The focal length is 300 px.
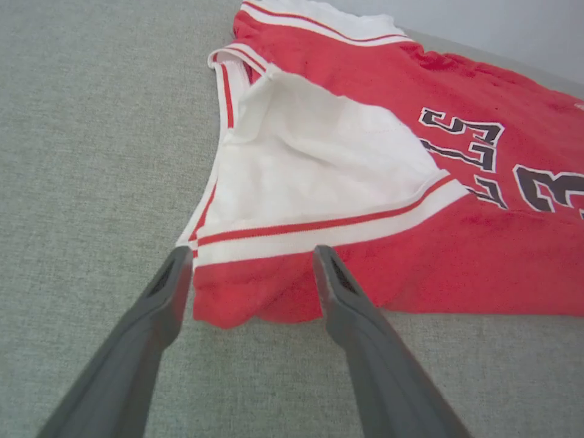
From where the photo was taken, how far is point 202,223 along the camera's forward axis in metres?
0.148

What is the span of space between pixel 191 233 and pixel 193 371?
64 millimetres

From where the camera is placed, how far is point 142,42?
213mm

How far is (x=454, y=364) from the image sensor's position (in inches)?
6.27

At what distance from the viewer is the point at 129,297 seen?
130mm

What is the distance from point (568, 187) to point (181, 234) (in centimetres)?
28.7

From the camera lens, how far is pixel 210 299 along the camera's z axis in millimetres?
125

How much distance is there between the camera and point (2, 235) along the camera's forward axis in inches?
4.98

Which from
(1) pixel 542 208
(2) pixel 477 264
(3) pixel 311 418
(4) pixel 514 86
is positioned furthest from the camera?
(4) pixel 514 86

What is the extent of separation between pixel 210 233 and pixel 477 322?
0.514 feet

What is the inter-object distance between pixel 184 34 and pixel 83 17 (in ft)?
0.258

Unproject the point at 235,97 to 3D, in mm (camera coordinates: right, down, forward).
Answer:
(-37, -79, 195)

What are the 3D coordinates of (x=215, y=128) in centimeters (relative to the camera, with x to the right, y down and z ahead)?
(-4.8, -5.6, 18.5)

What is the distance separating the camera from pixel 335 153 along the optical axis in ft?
0.577

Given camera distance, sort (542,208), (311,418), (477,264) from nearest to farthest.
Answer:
(311,418) < (477,264) < (542,208)

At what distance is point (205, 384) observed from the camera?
0.126 metres

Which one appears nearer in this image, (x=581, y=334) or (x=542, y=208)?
(x=581, y=334)

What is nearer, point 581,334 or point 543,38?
point 581,334

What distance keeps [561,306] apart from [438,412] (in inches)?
7.50

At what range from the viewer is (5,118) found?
0.508 feet

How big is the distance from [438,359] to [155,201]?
0.563 ft

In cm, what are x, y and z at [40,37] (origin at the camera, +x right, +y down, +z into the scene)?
(-17.9, -13.1, 19.4)

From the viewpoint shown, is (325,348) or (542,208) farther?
(542,208)
